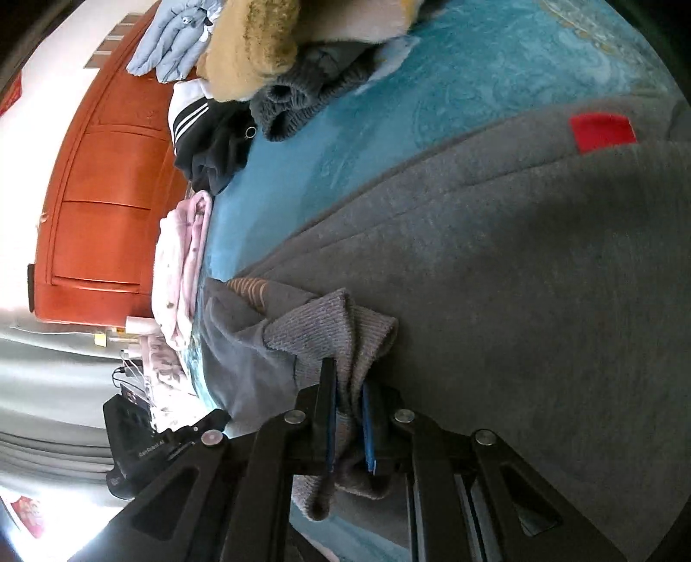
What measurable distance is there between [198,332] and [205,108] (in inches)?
15.36

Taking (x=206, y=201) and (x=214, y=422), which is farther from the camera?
(x=206, y=201)

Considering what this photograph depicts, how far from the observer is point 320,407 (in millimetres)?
88

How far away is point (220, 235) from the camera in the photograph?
388 mm

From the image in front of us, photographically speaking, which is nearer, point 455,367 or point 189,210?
point 455,367

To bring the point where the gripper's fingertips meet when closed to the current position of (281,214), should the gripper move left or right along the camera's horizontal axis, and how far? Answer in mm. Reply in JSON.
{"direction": "left", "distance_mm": 62}

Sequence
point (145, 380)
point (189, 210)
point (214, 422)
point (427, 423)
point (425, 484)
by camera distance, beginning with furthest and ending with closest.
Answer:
point (145, 380) → point (189, 210) → point (214, 422) → point (427, 423) → point (425, 484)

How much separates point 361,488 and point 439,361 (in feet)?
0.228

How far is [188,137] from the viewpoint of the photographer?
0.300m

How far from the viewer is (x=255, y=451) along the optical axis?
0.062 meters

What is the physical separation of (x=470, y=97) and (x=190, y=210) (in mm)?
501

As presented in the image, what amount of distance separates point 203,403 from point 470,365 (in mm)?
474

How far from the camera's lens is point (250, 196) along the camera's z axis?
1.023 ft

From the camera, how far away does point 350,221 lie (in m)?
0.144

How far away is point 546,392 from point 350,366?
87mm

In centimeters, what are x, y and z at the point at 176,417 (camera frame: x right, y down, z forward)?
(-45.1, 32.1, 55.5)

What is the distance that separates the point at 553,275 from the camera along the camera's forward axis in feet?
0.274

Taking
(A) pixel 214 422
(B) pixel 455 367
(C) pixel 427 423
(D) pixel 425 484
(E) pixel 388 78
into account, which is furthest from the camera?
(A) pixel 214 422

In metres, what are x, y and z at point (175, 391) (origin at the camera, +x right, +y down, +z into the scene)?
(-0.425, 0.235, 0.539)

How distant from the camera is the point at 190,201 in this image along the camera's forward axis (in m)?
0.436

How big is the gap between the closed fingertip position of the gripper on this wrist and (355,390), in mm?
23

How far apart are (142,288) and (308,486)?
0.934 m

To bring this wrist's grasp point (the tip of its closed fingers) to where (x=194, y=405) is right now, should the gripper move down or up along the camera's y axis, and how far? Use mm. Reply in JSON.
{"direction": "down", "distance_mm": 245}

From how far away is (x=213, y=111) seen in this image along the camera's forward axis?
300 mm

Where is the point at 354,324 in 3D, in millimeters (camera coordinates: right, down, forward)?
(4, 12, 117)

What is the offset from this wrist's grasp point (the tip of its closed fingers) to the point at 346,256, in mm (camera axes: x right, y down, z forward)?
(0, -60, 16)

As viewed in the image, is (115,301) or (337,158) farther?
(115,301)
